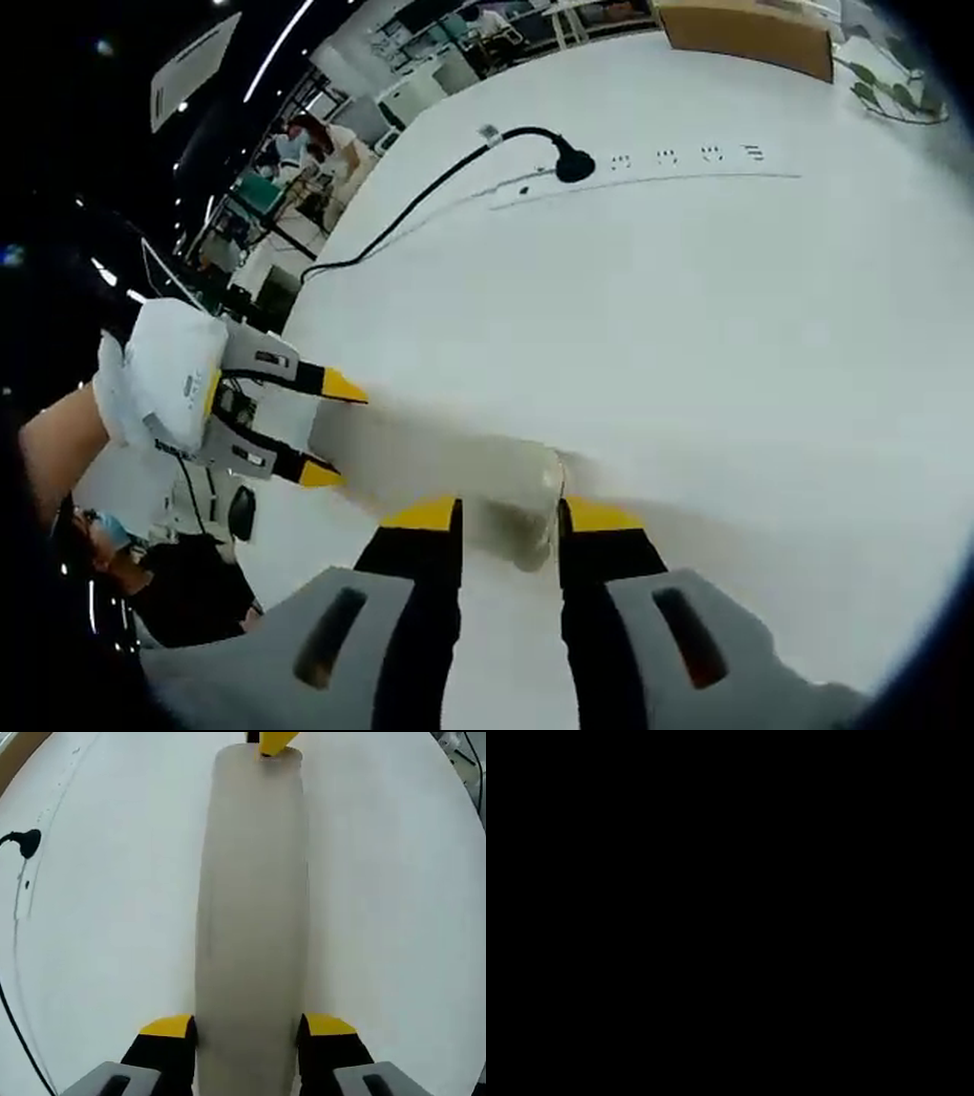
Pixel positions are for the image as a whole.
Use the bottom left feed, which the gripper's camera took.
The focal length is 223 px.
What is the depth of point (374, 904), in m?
0.150
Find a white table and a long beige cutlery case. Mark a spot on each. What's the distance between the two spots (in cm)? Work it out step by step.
White table: at (107, 933), depth ≈ 14.4 cm
Long beige cutlery case: at (252, 902), depth ≈ 10.3 cm
Difference across the image ≈ 11.5 cm
Depth difference = 14.4 - 10.3 = 4.1 cm
Straight-line distance = sqrt(difference across the image^2 + depth difference^2) = sqrt(11.5^2 + 4.1^2) = 12.2 cm
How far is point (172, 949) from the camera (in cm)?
14.3
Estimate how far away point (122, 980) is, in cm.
13.9
